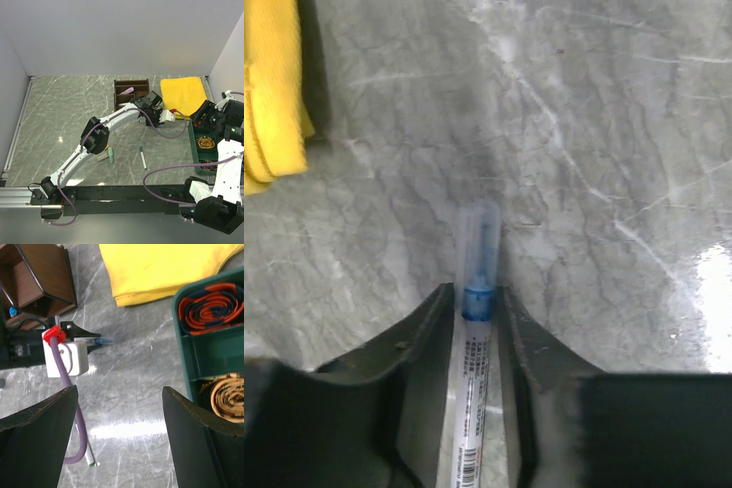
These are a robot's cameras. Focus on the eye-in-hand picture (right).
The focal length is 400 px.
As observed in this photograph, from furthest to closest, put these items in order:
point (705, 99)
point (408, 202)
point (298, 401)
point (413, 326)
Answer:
point (408, 202) > point (705, 99) > point (413, 326) > point (298, 401)

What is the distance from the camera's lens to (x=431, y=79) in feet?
0.476

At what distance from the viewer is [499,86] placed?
0.141 metres

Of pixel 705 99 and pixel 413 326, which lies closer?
pixel 413 326

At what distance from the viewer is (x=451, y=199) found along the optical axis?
151 mm

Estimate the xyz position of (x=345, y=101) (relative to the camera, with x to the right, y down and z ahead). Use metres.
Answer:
(-0.054, -0.054, 0.152)

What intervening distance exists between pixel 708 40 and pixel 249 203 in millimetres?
182

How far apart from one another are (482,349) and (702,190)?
0.317 ft

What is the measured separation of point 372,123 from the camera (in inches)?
5.96

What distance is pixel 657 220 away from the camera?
0.139 meters

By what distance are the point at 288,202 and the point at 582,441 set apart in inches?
6.30

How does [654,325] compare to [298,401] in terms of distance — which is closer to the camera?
[298,401]

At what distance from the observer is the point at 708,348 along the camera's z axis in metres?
0.143

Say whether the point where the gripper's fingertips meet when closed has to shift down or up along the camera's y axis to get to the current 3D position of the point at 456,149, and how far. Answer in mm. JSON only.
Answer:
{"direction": "up", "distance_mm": 53}

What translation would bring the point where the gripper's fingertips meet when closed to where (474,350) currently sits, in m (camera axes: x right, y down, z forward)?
(-0.001, 0.021, 0.001)

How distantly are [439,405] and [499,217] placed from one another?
0.068 m

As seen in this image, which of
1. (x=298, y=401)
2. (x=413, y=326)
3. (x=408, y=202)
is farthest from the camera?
(x=408, y=202)

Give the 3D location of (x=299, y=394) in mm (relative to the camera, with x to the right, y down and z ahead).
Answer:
(-19, 16, 41)

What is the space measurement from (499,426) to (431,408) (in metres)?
0.067

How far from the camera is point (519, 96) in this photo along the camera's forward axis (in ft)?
0.461

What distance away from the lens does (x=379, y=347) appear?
8.8 cm

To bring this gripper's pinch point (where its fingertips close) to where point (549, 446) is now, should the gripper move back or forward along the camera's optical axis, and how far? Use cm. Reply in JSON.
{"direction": "back", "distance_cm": 9.8}

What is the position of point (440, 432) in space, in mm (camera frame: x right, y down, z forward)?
(-15, 62, 129)

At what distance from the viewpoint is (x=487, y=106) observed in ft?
0.470

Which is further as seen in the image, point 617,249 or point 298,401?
point 617,249

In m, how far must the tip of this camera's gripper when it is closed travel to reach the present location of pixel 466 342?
0.019

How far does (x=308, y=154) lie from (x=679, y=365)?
0.538 feet
